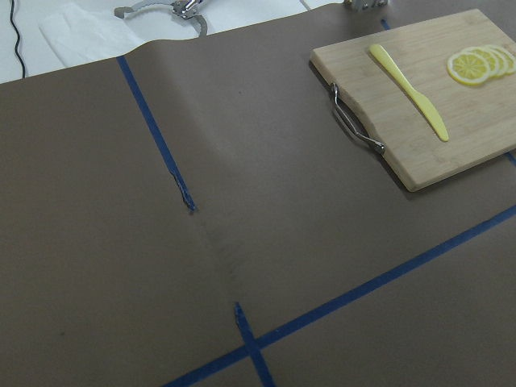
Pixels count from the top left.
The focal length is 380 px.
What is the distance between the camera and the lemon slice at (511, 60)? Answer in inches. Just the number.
21.6
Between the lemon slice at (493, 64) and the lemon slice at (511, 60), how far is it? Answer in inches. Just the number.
1.4
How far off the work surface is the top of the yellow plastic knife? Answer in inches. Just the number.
0.8
